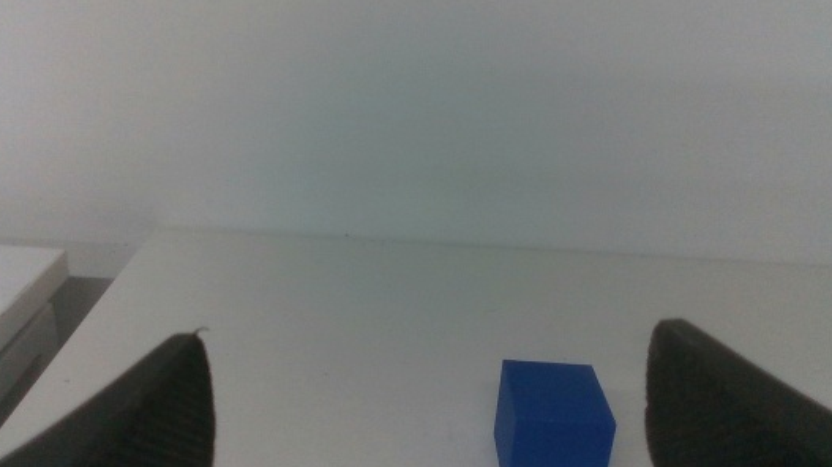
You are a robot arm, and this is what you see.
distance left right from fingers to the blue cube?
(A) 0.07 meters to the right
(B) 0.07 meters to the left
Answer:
A
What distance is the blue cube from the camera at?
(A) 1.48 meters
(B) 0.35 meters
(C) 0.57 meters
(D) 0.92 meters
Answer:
B
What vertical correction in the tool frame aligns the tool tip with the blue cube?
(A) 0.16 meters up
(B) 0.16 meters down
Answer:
B
